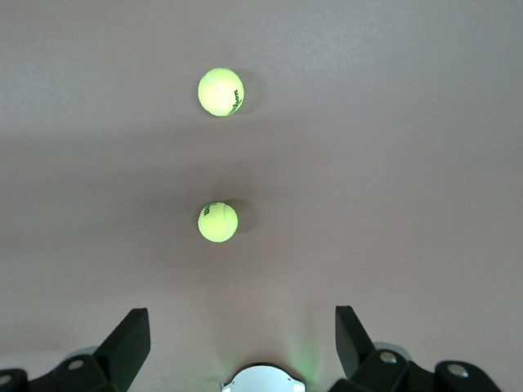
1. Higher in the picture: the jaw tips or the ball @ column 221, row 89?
the ball @ column 221, row 89
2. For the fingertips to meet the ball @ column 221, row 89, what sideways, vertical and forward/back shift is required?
4.6 cm left, then 17.8 cm up, then 30.4 cm forward
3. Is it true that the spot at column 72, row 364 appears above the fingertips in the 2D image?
no
